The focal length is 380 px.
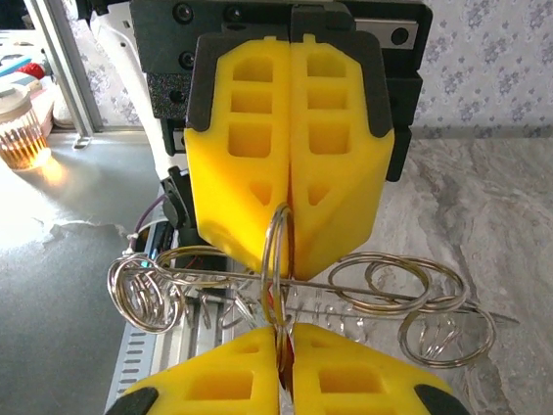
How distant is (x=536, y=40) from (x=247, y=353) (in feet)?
2.82

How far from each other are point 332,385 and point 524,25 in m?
0.83

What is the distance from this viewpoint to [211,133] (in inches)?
3.53

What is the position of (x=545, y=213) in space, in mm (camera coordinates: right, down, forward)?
(445, 10, 620)

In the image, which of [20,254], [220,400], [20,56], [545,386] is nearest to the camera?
[220,400]

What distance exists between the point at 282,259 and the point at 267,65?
54 mm

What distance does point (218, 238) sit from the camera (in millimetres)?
98

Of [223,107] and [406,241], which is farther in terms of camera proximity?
[406,241]

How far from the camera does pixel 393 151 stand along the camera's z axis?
0.492ft

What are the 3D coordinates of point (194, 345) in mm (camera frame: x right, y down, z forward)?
(-97, 163, 454)

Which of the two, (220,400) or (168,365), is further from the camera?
(168,365)

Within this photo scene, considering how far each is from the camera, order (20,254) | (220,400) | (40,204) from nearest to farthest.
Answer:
1. (220,400)
2. (20,254)
3. (40,204)

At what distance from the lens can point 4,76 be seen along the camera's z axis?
2.689 feet

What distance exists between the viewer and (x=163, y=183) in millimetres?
471

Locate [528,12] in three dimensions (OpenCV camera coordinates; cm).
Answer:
(44.5, -34.6, 65.7)

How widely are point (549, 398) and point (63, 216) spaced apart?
68.5 cm

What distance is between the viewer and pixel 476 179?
680 mm

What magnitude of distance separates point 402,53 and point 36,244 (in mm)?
584

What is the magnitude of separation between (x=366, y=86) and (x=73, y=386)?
1.520 ft

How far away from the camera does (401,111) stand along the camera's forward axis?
0.476ft

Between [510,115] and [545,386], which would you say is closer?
[545,386]

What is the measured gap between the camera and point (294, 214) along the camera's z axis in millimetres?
81

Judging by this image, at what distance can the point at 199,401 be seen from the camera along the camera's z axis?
0.06 metres
